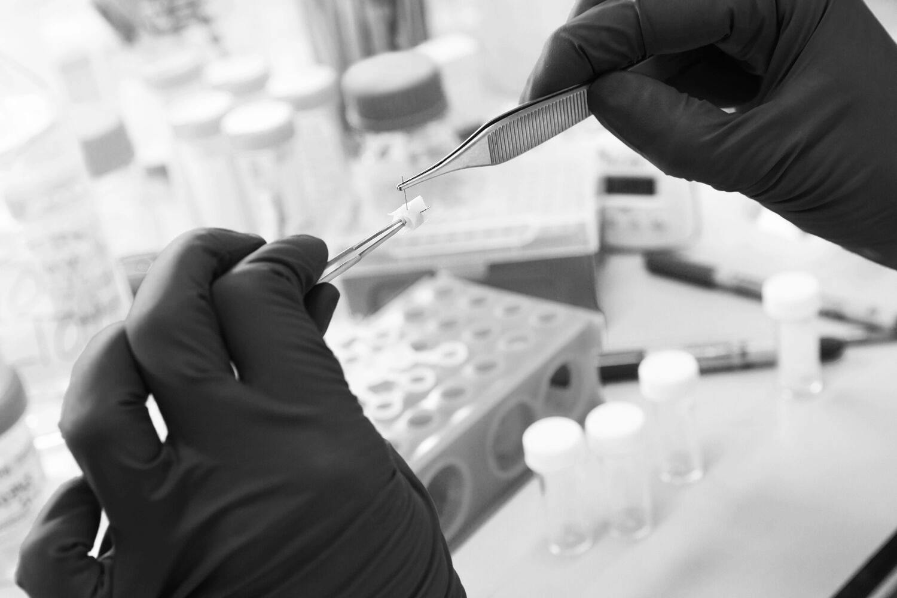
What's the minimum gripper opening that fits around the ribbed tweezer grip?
About 1.0 centimetres
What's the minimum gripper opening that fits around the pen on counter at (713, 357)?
About 1.1 centimetres
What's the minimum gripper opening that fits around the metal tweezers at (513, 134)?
About 1.3 centimetres
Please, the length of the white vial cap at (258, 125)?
About 3.0 centimetres
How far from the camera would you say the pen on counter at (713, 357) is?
About 58.8 centimetres
